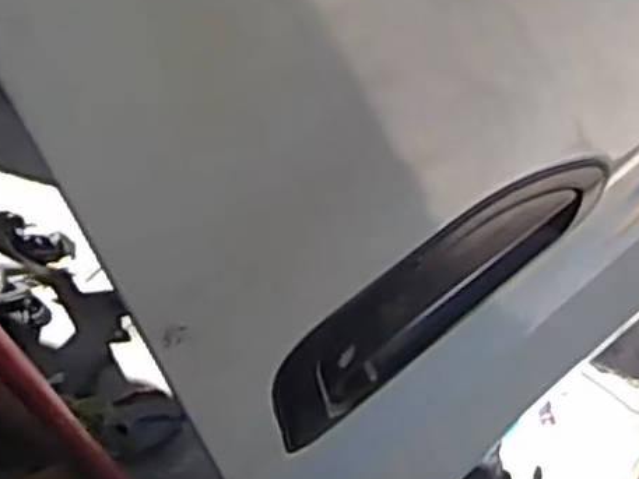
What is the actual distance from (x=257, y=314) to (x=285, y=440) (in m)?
0.10

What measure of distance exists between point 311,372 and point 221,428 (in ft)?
0.16

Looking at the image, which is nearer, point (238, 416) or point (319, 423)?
point (238, 416)

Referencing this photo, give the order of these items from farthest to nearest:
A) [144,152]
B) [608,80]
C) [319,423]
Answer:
1. [608,80]
2. [319,423]
3. [144,152]

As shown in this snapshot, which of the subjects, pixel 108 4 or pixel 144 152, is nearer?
pixel 108 4

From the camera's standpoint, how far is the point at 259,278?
1.217ft

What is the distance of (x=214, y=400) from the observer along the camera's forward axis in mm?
389

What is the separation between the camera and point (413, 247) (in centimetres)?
43.5

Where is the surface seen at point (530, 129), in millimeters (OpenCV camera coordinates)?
(362, -191, 1556)

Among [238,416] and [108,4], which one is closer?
[108,4]

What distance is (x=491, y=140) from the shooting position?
1.54 m

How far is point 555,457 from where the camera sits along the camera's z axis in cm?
155.3

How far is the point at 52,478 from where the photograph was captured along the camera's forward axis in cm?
151.9

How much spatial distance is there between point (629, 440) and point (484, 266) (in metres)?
1.18

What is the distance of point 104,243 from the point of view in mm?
305

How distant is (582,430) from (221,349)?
52.58 inches

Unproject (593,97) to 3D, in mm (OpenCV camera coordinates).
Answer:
(545, -286, 1786)

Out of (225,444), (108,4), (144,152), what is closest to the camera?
(108,4)

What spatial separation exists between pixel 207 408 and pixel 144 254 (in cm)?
9.3

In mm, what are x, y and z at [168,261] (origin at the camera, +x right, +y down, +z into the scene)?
(-50, 8, 330)

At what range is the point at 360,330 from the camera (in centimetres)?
43.5

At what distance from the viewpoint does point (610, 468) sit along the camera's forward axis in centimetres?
152.2

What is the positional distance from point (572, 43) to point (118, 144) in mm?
1634
